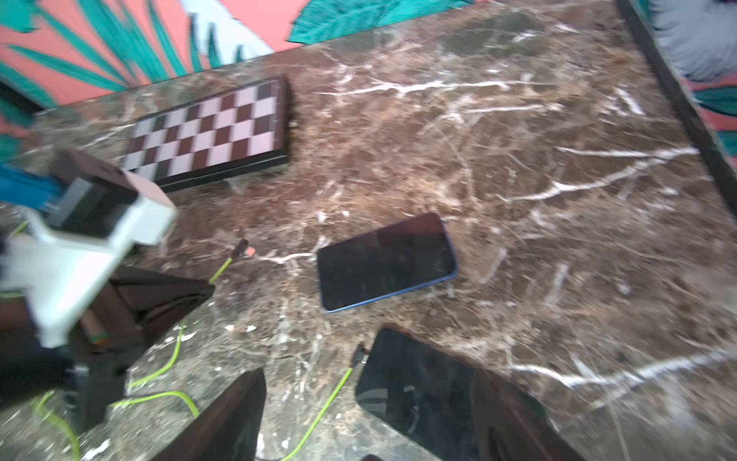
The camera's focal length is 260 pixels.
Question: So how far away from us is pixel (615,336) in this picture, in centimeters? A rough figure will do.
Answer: about 22 centimeters

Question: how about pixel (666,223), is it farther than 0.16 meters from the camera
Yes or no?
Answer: yes

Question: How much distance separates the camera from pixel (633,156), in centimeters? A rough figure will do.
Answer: about 27 centimeters

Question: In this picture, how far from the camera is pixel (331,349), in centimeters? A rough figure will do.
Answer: about 26 centimeters

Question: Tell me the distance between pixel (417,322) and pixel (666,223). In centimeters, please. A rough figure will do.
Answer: about 25 centimeters

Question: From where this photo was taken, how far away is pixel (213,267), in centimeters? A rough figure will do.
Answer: about 33 centimeters

